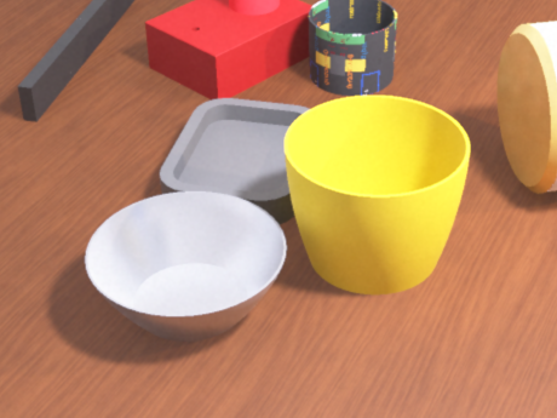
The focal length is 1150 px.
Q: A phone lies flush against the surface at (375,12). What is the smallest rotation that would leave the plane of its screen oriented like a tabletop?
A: ~90 deg
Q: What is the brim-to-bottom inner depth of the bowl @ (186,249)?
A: ~2.9 cm
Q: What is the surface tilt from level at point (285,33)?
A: ~90 deg
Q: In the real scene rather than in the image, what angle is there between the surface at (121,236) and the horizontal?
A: ~62 deg
